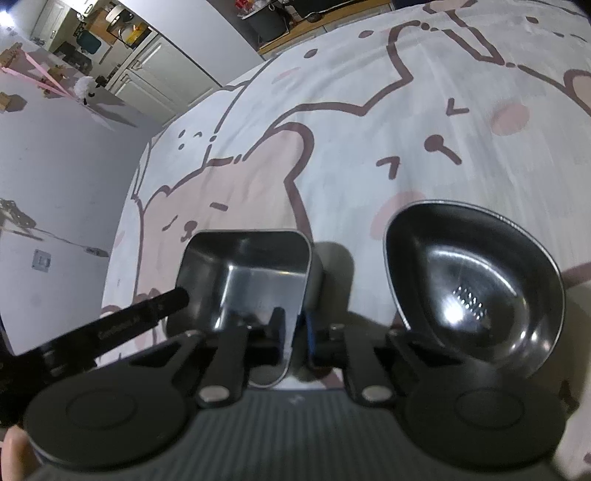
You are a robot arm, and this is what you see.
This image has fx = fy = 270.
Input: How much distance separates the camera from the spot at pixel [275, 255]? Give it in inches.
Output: 7.9 in
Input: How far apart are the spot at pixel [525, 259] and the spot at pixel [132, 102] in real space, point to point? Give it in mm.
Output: 2748 mm
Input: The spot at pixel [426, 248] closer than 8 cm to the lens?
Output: no
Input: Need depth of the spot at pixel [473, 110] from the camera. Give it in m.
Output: 0.180 m
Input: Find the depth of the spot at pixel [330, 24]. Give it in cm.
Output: 135.7 cm
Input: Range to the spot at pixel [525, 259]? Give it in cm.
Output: 11.2 cm
